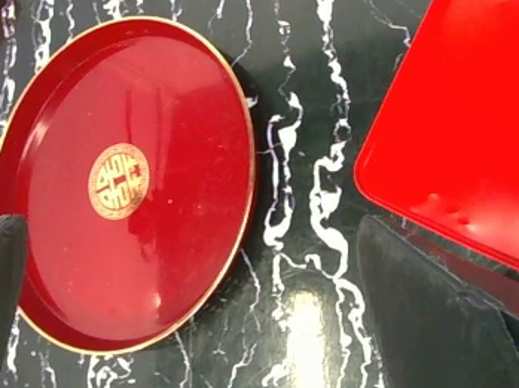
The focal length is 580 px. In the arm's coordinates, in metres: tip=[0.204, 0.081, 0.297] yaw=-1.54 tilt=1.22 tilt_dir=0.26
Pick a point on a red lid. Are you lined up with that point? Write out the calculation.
Red lid: at (515, 140)
Spot straight below the gripper: (432, 284)
Offset right in the image ~ 0.061 m
Offset up in the image ~ 0.087 m
Image right, in the arm's axes = (cos(yaw), sin(yaw)) = (cos(-1.54), sin(-1.54)) = (0.031, -1.000)
Image up, in the arm's axes = (-sin(yaw), cos(yaw)) = (1.000, 0.031)
Move = offset right * image right + offset up * image up = 0.061 * (0.031, -1.000) + 0.087 * (1.000, 0.031) = (0.089, -0.058) m
New position = tip + move = (0.204, 0.081) + (0.089, -0.058) = (0.293, 0.023) m
Distance to move = sqrt(0.089**2 + (-0.058)**2) = 0.106 m
Lined up (within 0.02 m)? 0.106 >= 0.02, so no
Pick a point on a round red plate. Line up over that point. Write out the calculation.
Round red plate: at (125, 162)
Spot straight below the gripper: (432, 284)
Offset right in the image ~ -0.253 m
Offset up in the image ~ 0.120 m
Image right, in the arm's axes = (cos(yaw), sin(yaw)) = (cos(-1.54), sin(-1.54)) = (0.031, -1.000)
Image up, in the arm's axes = (-sin(yaw), cos(yaw)) = (1.000, 0.031)
Move = offset right * image right + offset up * image up = -0.253 * (0.031, -1.000) + 0.120 * (1.000, 0.031) = (0.112, 0.257) m
New position = tip + move = (0.204, 0.081) + (0.112, 0.257) = (0.316, 0.338) m
Distance to move = sqrt(0.112**2 + 0.257**2) = 0.280 m
Lined up before moving (within 0.02 m)? 0.280 >= 0.02, so no
